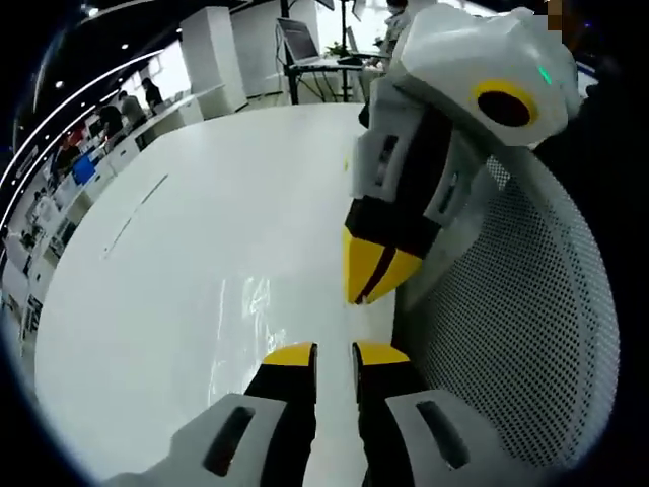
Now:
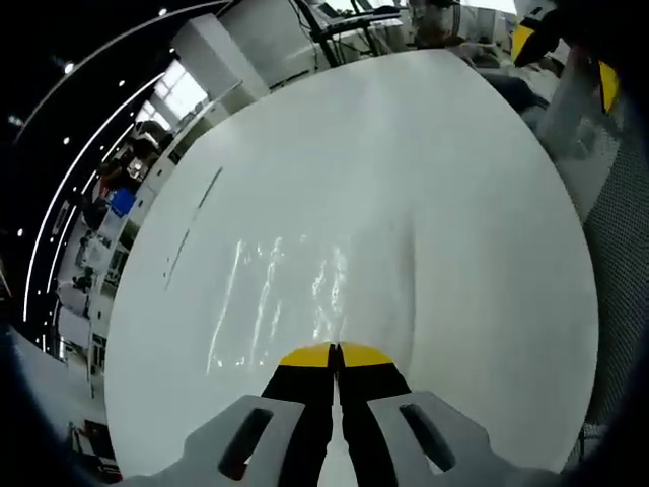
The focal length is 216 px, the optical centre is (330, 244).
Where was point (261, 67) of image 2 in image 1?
[247, 75]
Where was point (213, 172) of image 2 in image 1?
[161, 175]
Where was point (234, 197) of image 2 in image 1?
[166, 203]
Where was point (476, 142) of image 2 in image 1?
[331, 196]
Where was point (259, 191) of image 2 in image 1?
[181, 203]
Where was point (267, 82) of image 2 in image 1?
[246, 92]
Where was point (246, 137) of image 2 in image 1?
[193, 153]
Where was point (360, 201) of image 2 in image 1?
[230, 226]
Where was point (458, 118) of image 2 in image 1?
[334, 174]
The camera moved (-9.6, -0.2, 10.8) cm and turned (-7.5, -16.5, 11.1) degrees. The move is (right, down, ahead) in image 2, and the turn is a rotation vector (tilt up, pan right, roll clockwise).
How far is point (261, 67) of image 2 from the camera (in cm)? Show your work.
Match in image 1: (247, 75)
Lens distortion: too large to triangulate
Depth ≈ 335.9 cm
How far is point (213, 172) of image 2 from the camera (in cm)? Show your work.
Match in image 1: (161, 175)
Lens distortion: too large to triangulate
Depth ≈ 45.1 cm
